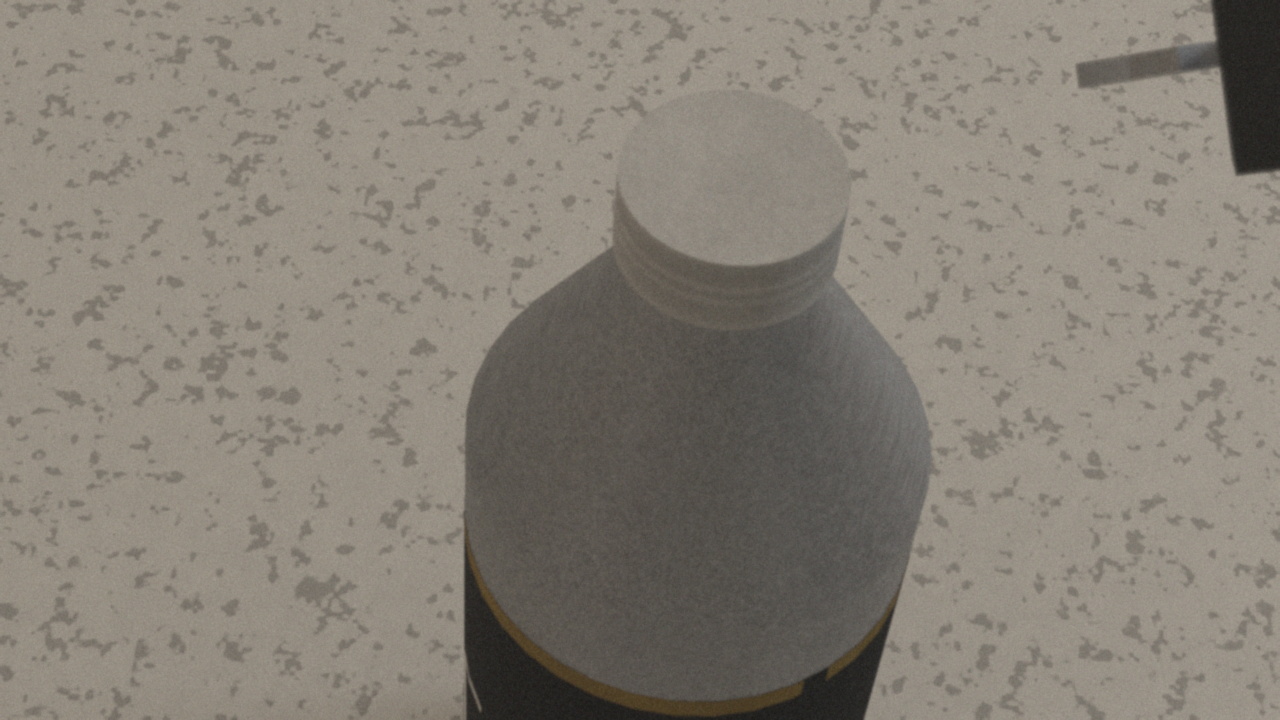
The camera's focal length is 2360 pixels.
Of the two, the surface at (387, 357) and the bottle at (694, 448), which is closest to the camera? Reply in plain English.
Between the surface at (387, 357) and the bottle at (694, 448), the one more in the foreground is the bottle at (694, 448).

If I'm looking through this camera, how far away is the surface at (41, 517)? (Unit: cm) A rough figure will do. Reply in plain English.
The camera sees the surface at (41, 517) at a depth of 48 cm.

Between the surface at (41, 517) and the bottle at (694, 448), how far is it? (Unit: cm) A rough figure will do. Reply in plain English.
The estimated distance from the surface at (41, 517) to the bottle at (694, 448) is 21 cm.

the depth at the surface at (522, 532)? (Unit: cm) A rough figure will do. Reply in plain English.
Relative to the camera, the surface at (522, 532) sits at a depth of 33 cm.

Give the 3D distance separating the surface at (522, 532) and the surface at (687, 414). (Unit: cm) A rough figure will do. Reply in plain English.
The direct distance between the surface at (522, 532) and the surface at (687, 414) works out to 3 cm.

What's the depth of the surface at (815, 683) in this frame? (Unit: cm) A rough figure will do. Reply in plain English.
From the viewpoint of this photo, the surface at (815, 683) is 35 cm away.

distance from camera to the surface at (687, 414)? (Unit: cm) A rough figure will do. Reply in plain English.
The depth of the surface at (687, 414) is 31 cm.

